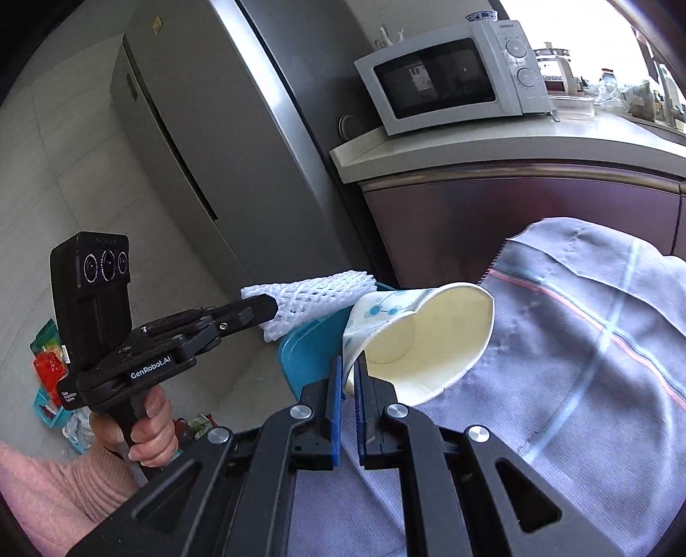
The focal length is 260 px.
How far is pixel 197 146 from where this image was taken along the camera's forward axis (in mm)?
579

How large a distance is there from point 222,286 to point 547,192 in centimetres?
132.6

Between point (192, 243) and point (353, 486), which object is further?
point (192, 243)

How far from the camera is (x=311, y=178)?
0.511 m

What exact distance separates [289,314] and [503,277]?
0.189m

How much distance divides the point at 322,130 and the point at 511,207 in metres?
0.432

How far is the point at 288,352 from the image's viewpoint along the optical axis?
0.364 metres

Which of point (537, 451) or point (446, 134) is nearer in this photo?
point (537, 451)

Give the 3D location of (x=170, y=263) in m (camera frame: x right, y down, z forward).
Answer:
(-0.827, -0.156, 1.052)

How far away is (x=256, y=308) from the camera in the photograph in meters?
0.173

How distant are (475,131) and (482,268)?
0.293m

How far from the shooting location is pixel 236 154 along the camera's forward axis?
0.536 meters

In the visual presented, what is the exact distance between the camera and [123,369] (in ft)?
0.315

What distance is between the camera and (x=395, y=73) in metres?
0.467

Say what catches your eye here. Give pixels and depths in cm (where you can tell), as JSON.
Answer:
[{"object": "foam net sleeve", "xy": [317, 295]}, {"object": "teal bin", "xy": [307, 347], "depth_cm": 39.1}, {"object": "crushed paper cup", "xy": [422, 338], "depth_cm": 16.8}, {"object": "steel fridge", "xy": [206, 142], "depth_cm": 54.8}]

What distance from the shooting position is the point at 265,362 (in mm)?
1435

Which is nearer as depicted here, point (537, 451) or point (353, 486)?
point (537, 451)

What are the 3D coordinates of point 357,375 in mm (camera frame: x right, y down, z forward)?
(5, 32, 103)
